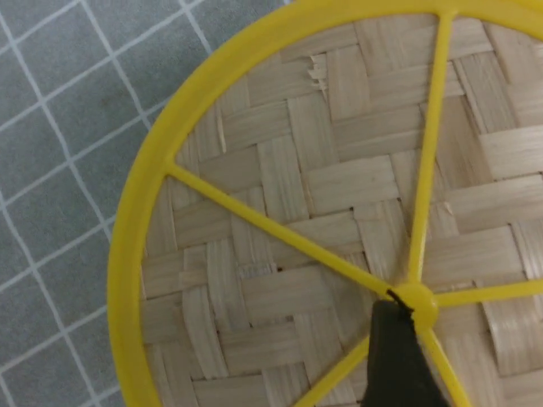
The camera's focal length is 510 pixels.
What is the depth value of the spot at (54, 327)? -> ~27.2 centimetres.
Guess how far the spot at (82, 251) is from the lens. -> ~27.1 centimetres.
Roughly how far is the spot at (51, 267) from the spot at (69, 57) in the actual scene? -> ~11.3 centimetres.
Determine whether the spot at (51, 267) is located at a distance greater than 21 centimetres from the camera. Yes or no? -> Yes.
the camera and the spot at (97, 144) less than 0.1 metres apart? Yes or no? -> No.
